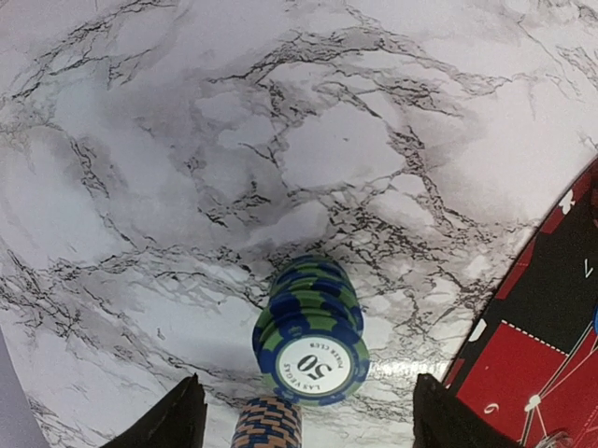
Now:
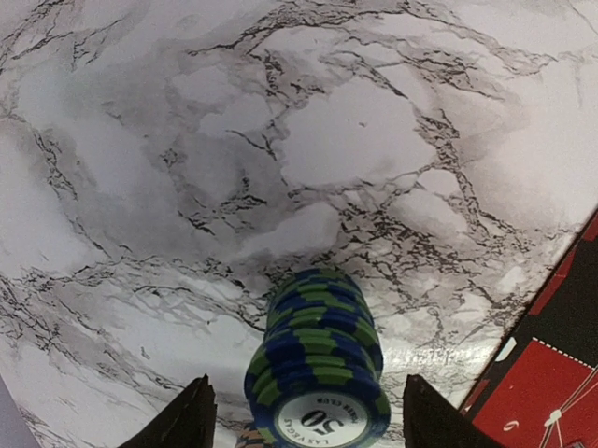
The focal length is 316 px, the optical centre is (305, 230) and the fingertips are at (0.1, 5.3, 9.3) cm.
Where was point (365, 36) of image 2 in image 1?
[348, 70]
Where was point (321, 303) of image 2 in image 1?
[313, 275]
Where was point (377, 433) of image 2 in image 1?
[359, 378]
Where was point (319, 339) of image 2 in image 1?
[311, 296]
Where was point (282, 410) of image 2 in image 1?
[282, 354]
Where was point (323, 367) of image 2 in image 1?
[314, 316]
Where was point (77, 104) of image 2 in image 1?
[111, 117]
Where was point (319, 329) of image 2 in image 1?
[311, 290]
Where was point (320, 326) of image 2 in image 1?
[313, 289]
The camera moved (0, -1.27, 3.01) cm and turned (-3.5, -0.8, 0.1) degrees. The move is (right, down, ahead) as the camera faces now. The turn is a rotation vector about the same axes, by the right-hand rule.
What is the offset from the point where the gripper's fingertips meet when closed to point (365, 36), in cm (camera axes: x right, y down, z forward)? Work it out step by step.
Match in image 1: (348, 70)
Lens distortion: too large to triangulate
Depth by eye ≈ 10.1 cm
Right of the camera ≈ 2.3 cm
Down from the camera ≈ -7.2 cm
From the fingertips = (right, down, depth) - fingertips = (2.3, -7.2, 10.1) - (0.1, 5.3, 9.3) = (2.2, -12.5, 0.8) cm
Between the fingers? no
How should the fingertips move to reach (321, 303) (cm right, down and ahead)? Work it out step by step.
Match in image 1: (313, 275)
Lens distortion: small
With the camera's turn undone = (313, 275) rotated by (3.5, 0.8, -0.1) degrees = (317, 255)
Shift in y = 255 - 303 = -48 px
Pixels from centre = 255 - 230 = 25 px
Depth = (focal length · move down - pixels from centre · move ahead) / shift = (316 · (-1.27) - 25 · 3.01) / (-48) = (-401.32 - 75.25) / (-48) = -476.57 / (-48) = 9.9 cm
Right of the camera = (x - centre x) · depth / focal length = (321 - 305) · 9.9 / 316 = 0.5 cm
Down from the camera = (y - centre y) · depth / focal length = (303 - 230) · 9.9 / 316 = 2.3 cm
From the fingertips = (right, down, depth) - fingertips = (0.5, 2.3, 9.9) - (0.1, 5.3, 9.3) = (0.4, -3.0, 0.6) cm
Between the fingers? no
